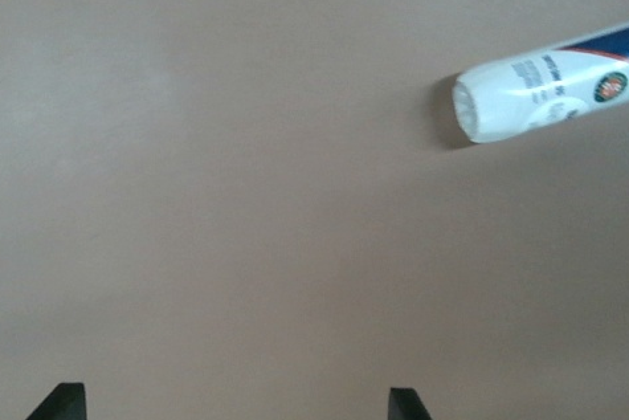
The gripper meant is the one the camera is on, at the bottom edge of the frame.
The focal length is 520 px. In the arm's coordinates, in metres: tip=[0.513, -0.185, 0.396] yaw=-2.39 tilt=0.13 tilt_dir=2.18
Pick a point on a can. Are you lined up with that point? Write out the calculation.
Can: pixel (564, 78)
Spot straight below the gripper: (267, 199)
Error right in the image ≈ 0.270 m
Error up in the image ≈ 0.117 m
Image right, in the arm's axes = (cos(yaw), sin(yaw)) = (cos(-2.39), sin(-2.39)) = (-0.731, -0.683)
Image up, in the arm's axes = (-sin(yaw), cos(yaw)) = (0.683, -0.731)
Move = error right * image right + error up * image up = 0.270 * (-0.731, -0.683) + 0.117 * (0.683, -0.731) = (-0.117, -0.270) m
New position = tip + move = (0.513, -0.185) + (-0.117, -0.270) = (0.396, -0.455) m
Length of the move = sqrt((-0.117)^2 + (-0.270)^2) = 0.294 m
Lined up (within 0.02 m)? 0.294 >= 0.02, so no
